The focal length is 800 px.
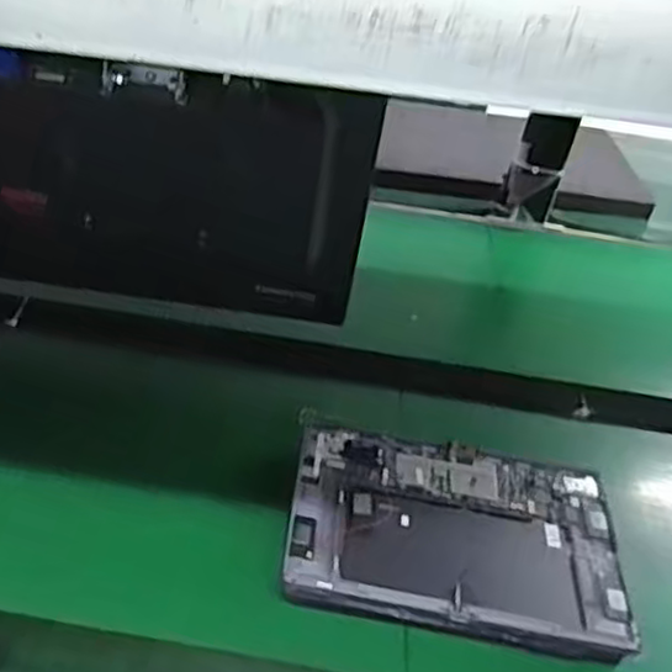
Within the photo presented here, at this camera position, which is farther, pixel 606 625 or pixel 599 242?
pixel 599 242

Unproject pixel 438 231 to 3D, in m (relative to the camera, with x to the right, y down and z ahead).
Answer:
(0.128, -0.137, 1.043)

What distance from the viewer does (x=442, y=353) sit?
0.869 m

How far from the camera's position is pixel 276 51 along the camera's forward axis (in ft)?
0.933

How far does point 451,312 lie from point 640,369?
20.0 centimetres

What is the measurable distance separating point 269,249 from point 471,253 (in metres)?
0.410

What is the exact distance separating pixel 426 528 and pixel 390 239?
0.447 metres

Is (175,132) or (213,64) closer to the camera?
(213,64)

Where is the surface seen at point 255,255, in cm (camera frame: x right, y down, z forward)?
(-7.1, -7.0, 68.0)

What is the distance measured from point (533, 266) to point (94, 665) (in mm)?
697

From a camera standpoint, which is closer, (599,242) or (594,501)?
(594,501)

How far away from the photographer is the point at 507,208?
1065 mm

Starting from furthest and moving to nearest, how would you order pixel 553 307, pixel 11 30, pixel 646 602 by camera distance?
pixel 553 307 > pixel 646 602 > pixel 11 30

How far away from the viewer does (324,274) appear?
704 millimetres

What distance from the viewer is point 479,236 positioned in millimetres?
1051

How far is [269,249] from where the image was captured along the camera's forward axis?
0.674m

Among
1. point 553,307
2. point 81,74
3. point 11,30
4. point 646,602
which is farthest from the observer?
point 553,307

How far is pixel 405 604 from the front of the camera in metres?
0.591

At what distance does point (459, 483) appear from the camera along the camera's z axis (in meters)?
0.684

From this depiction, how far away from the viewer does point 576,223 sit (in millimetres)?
1117

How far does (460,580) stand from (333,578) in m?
0.096

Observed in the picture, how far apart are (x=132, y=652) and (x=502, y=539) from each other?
295 millimetres

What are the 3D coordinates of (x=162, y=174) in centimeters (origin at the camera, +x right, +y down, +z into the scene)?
(-14.5, -13.4, 64.2)
